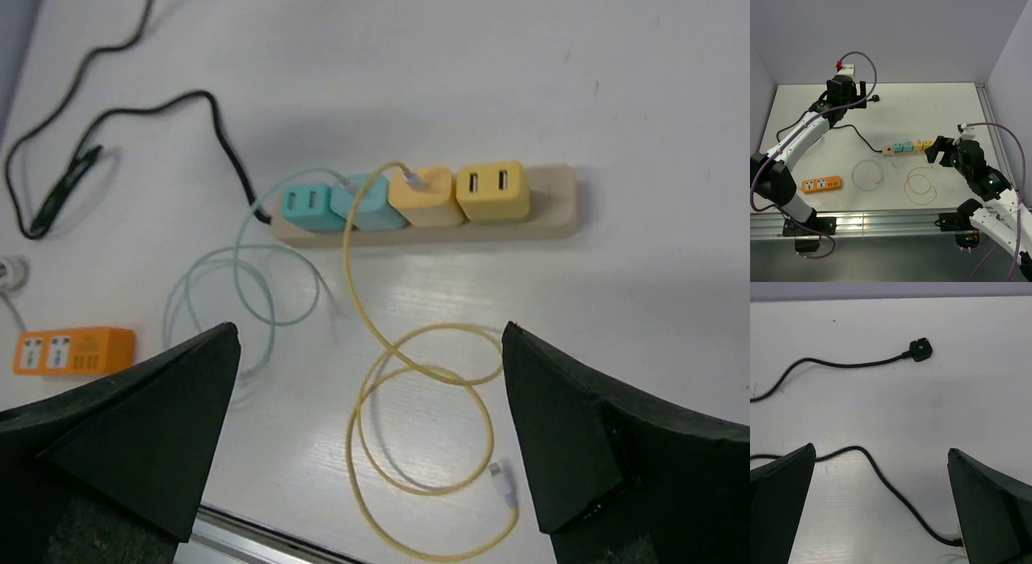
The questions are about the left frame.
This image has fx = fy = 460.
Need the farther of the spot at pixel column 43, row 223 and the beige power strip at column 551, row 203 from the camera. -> the spot at pixel column 43, row 223
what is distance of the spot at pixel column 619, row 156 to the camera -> 32.6 centimeters
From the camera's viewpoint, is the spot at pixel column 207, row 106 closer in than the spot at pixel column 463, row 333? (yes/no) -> no
